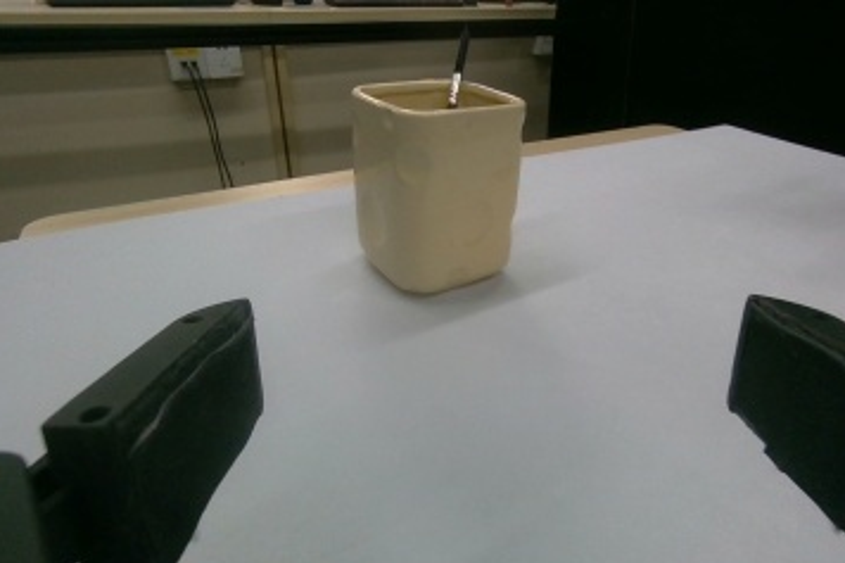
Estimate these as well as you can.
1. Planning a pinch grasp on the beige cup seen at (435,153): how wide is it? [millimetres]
94
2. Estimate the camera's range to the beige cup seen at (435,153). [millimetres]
259
